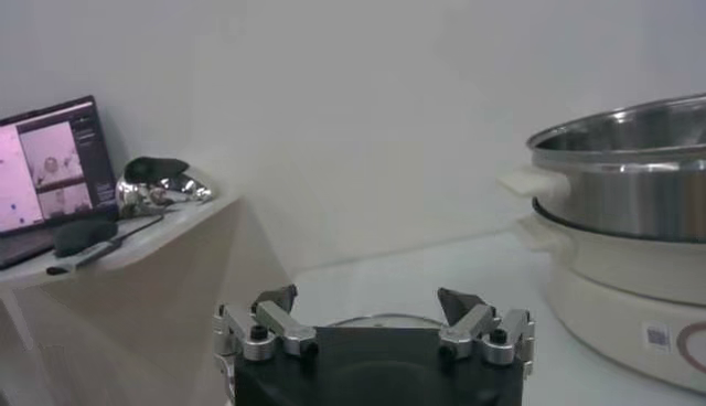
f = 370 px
- what is distance of the point at <50, 91> to the camera
Use a full sentence.
- The camera sees the point at <50, 91> at a depth of 805 millimetres.
- Depth of the point at <535, 182> from the viewer? Use a full sentence.
- Seen from the camera, the point at <535, 182> lies at a depth of 353 millimetres.
- I want to know how far the point at <309, 49> is from the camera. Use a full sentence.
- The point at <309, 49> has a depth from the camera of 711 millimetres.
- What distance is the point at <50, 125> from the camera at? Use a full sentence.
- Looking through the camera, the point at <50, 125> is about 804 millimetres away.
- Need depth of the point at <105, 137> from the camera. Tell me briefly.
- The point at <105, 137> is at a depth of 815 millimetres.
- What's the range from the camera to the point at <623, 116>? Use a full sentence.
- Measured from the camera, the point at <623, 116> is 473 millimetres away.
- Distance of the point at <128, 217> from the lens? Use a full sentence.
- The camera's distance to the point at <128, 217> comes out to 755 millimetres.
